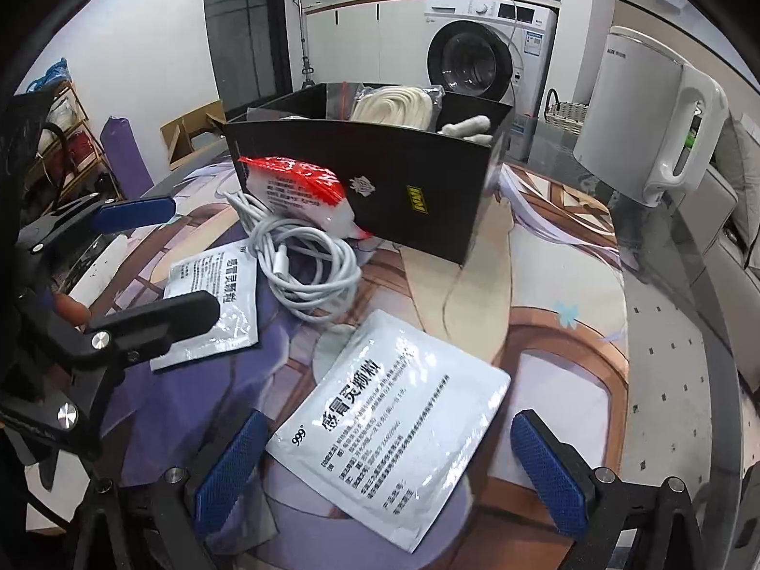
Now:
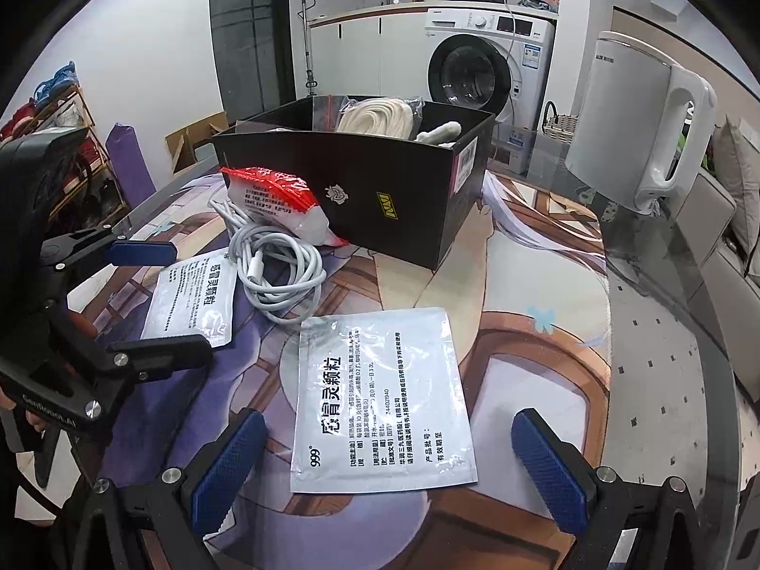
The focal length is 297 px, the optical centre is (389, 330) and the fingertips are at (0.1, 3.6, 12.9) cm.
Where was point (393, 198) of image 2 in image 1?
[424, 192]
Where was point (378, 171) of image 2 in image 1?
[406, 163]
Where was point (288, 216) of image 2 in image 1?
[316, 209]
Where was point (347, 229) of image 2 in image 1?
[371, 221]
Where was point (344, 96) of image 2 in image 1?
[359, 84]
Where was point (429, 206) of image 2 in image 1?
[464, 202]
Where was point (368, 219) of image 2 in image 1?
[394, 212]
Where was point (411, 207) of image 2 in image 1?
[441, 202]
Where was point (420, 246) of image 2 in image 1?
[449, 241]
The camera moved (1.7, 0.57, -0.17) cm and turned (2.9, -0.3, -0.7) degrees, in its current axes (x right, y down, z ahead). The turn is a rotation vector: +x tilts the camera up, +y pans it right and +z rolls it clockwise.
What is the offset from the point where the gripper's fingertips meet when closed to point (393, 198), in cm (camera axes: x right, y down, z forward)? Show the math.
Match in image 1: (424, 192)
Lens distortion: too large to triangulate
Depth by eye ~ 14.0 cm
Right of the camera ~ 0.2 cm
Down from the camera ~ -6.7 cm
Offset = (right, down, depth) - fingertips = (0.2, -6.7, 14.0) - (0.1, 3.6, 12.9) = (0.1, -10.3, 1.1) cm
Between the fingers? no
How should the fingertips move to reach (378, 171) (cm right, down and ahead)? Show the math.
Match in image 1: (406, 163)
Lens distortion: too large to triangulate
Depth by eye ~ 13.0 cm
Right of the camera ~ -0.6 cm
Down from the camera ~ -7.8 cm
Offset = (right, down, depth) - fingertips = (-0.6, -7.8, 13.0) - (0.1, 3.6, 12.9) = (-0.7, -11.4, 0.1) cm
Between the fingers? no
